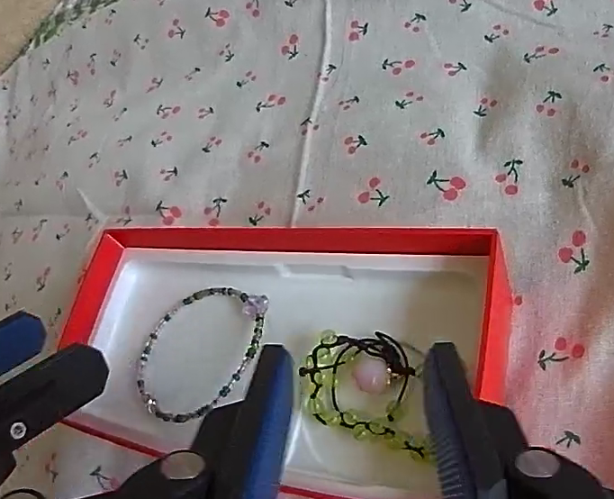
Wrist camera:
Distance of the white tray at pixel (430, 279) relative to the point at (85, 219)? 24.3 cm
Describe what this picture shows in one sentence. Dark gripper fingers reach over a red-rimmed box with a white inside that holds beaded jewellery, set on a cloth with a cherry print.
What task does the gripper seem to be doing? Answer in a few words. Handling bracelets in a box
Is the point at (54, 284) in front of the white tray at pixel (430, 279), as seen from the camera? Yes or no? no
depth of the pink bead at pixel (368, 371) 18.4 cm
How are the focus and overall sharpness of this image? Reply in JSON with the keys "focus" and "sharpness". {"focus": "slightly soft", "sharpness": "moderate to low"}
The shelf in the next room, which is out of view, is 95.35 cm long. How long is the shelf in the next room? The shelf in the next room is 95.35 cm long.
